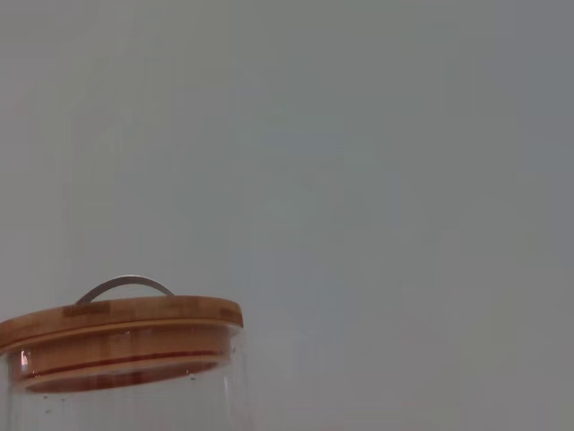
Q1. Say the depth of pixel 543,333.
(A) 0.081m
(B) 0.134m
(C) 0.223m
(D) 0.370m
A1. (D)

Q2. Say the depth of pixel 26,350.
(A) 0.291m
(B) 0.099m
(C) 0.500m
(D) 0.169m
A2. (A)

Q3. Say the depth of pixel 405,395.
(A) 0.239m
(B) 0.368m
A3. (B)

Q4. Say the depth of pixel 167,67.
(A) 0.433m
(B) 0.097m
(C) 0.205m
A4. (A)

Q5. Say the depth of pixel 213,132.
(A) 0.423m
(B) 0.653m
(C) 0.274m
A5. (A)

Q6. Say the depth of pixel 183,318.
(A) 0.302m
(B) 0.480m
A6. (A)

